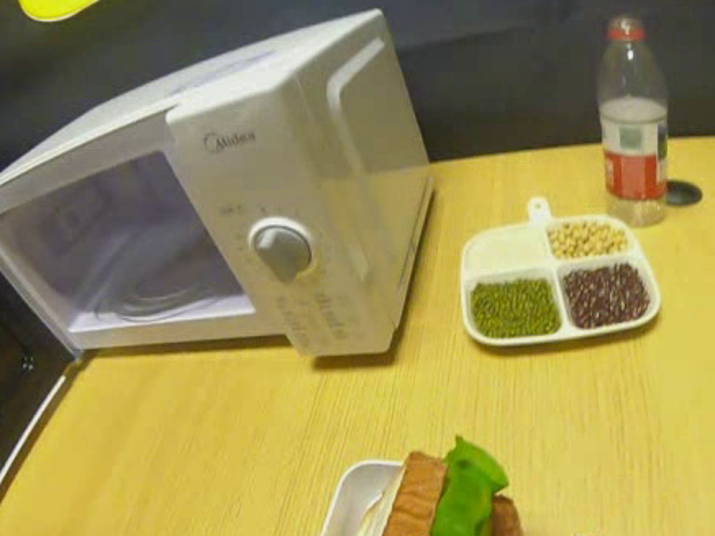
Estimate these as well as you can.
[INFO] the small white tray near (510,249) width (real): 16 cm
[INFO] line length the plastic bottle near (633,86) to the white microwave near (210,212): 35 cm
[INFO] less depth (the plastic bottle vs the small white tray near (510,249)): the plastic bottle
